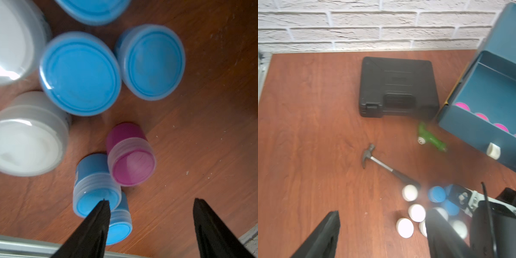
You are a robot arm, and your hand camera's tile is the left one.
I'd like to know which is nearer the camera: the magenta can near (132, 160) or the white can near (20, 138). white can
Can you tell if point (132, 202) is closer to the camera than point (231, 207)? Yes.
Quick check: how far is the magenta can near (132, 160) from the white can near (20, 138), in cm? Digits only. 6.0
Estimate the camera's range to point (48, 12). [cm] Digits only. 8.0
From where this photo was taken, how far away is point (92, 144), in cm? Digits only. 12.5
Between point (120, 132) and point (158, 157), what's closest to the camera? point (120, 132)
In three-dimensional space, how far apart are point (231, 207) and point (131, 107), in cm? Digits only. 32.0
